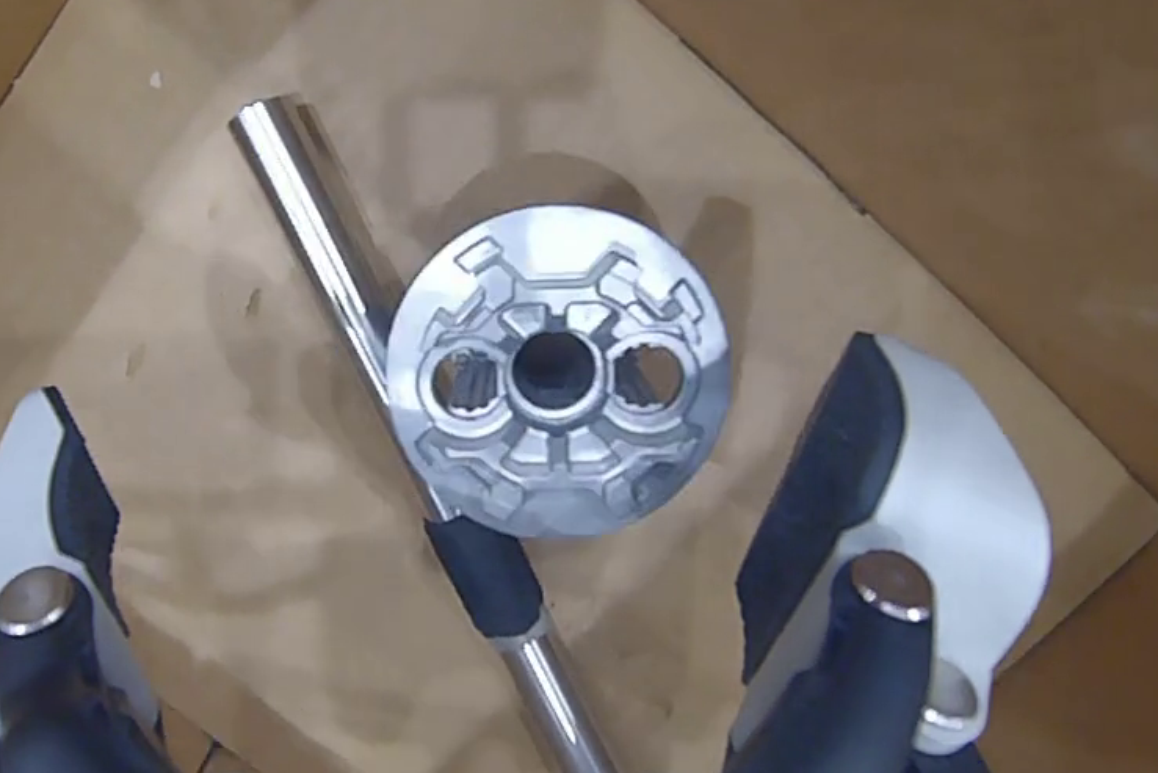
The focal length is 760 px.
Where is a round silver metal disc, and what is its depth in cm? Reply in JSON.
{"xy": [564, 383], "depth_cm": 11.9}
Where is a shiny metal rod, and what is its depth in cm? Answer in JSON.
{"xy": [323, 234], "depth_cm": 16.6}
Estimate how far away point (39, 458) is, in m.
0.10
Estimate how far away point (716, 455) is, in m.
0.18
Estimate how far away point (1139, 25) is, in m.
0.07
